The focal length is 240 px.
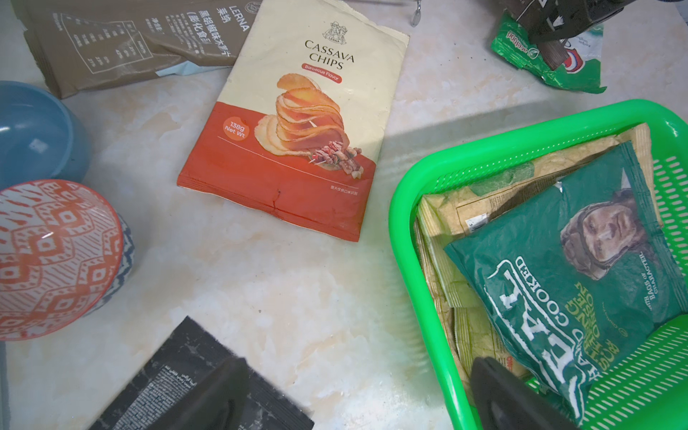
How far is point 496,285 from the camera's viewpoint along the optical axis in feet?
0.676

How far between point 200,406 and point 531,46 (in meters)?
0.504

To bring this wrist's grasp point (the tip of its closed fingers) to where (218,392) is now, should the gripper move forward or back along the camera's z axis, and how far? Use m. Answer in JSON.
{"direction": "back", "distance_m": 0.022}

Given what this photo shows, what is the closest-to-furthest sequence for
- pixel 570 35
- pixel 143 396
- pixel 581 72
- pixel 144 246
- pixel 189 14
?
pixel 143 396 < pixel 144 246 < pixel 189 14 < pixel 570 35 < pixel 581 72

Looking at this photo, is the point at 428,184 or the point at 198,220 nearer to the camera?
the point at 428,184

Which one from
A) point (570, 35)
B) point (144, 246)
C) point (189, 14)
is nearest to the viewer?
point (144, 246)

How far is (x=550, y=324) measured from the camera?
0.207 metres

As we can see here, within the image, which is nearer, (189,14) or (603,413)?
(603,413)

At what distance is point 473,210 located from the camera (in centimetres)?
22.8

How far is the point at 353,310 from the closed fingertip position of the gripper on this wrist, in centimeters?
16.7

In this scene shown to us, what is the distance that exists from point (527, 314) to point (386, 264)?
13.4cm

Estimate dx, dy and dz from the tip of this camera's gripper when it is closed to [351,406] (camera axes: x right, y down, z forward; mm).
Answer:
(-1, 117, 145)

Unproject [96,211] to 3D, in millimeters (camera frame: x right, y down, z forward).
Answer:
(-206, -11, 193)

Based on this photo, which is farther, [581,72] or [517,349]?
[581,72]

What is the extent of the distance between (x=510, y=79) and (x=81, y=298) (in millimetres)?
544

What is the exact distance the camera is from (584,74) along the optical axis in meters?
0.368

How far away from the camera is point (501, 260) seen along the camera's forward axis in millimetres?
215

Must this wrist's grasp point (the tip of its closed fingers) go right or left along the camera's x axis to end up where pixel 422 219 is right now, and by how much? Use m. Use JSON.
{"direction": "right", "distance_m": 0.069}

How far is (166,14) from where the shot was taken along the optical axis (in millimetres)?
273

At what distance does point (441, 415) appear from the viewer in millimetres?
251

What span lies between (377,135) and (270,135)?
127 millimetres

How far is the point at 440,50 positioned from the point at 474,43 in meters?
0.062

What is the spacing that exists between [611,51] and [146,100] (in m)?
0.715

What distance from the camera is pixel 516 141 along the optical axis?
223 mm

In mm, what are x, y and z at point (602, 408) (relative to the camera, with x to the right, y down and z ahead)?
(219, 148, 208)

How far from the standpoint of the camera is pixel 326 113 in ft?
0.936

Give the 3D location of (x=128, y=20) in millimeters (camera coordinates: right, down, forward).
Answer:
(-243, -211, 263)
